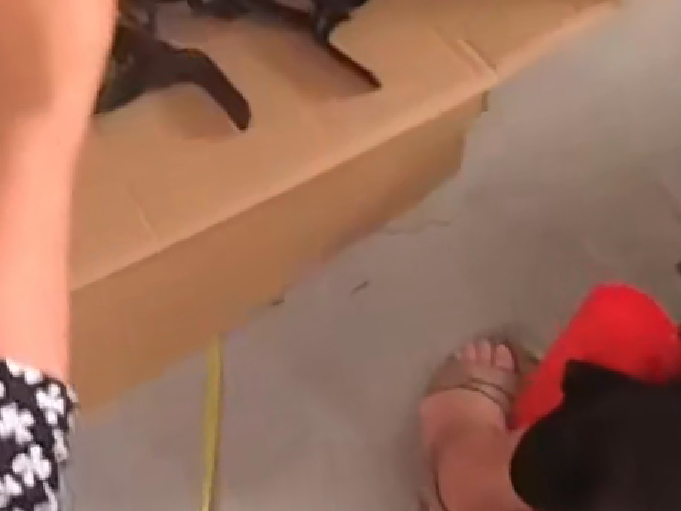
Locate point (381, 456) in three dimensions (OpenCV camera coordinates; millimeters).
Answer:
(43, 207, 888)

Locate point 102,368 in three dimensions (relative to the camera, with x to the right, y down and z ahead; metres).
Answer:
(-0.246, 0.117, 0.899)

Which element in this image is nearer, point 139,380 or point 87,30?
point 87,30

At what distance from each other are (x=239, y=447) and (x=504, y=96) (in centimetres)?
64.6

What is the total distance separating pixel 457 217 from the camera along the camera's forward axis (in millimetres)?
1052

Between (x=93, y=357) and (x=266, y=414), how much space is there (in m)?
0.19

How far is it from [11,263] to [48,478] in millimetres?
97

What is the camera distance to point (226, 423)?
0.90 metres

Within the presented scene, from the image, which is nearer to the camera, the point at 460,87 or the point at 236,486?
the point at 460,87

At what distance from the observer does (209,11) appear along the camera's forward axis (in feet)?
2.03

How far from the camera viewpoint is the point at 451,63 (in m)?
0.62

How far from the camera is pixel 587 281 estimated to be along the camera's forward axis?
926mm

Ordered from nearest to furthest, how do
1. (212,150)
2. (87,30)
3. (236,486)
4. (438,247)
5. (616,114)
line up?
1. (87,30)
2. (212,150)
3. (236,486)
4. (438,247)
5. (616,114)

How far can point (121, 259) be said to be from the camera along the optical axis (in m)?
0.53

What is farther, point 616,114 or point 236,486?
point 616,114

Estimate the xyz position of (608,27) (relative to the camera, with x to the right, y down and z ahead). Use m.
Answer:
(0.385, -0.327, 1.215)

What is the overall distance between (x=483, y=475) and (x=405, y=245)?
0.30 meters

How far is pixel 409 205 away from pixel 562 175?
0.739 feet

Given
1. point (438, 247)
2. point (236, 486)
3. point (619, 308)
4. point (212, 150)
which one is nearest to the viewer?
point (212, 150)

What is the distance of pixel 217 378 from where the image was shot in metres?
0.92

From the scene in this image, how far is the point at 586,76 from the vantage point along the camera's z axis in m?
1.21

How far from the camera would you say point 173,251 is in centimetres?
92.1

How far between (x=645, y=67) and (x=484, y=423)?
1.983 ft
